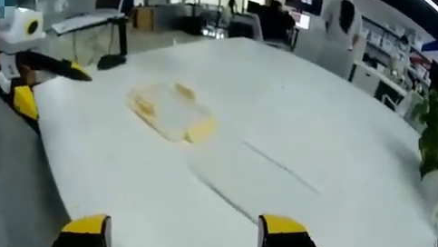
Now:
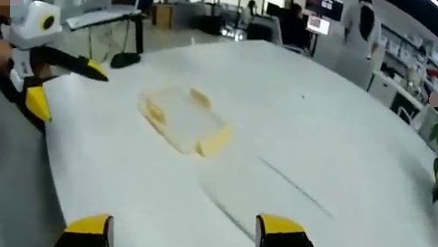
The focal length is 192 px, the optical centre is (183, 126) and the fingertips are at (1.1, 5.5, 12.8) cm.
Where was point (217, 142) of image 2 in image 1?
[203, 129]
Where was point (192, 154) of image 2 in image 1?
[180, 142]
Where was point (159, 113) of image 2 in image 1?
[148, 107]
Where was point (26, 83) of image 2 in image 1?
[13, 83]
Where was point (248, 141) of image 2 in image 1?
[232, 128]
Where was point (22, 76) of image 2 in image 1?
[9, 77]
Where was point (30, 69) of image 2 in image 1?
[16, 71]
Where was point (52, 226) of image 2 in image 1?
[53, 219]
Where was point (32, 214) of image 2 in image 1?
[33, 209]
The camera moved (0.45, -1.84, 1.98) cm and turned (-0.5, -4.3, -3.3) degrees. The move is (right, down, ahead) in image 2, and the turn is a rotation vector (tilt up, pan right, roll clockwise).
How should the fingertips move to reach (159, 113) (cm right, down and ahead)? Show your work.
Match in image 1: (148, 107)
Lens distortion: small
Corrected for the turn = (148, 107) rotated by (0.5, 4.3, 3.3) degrees = (164, 104)
Disparity in y = 104 - 113 = -9 px, too small to triangulate
Estimated depth ≈ 31.0 cm
Right of the camera ≈ -4.0 cm
Down from the camera ≈ -2.0 cm
From the fingertips = (right, down, depth) - fingertips = (-4.0, -2.0, 31.0) - (1.1, 5.5, 12.8) = (-5.1, -7.5, 18.2) cm
Between the fingers? no
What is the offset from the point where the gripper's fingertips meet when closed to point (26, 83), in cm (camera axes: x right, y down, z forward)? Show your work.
Match in image 1: (13, 83)
Lens distortion: too large to triangulate
Estimated depth ≈ 17.7 cm
Right of the camera ≈ -19.7 cm
Down from the camera ≈ -5.4 cm
From the fingertips = (right, down, depth) - fingertips = (-19.7, -5.4, 17.7) - (1.1, 5.5, 12.8) = (-20.8, -10.9, 4.9) cm
Between the fingers? no
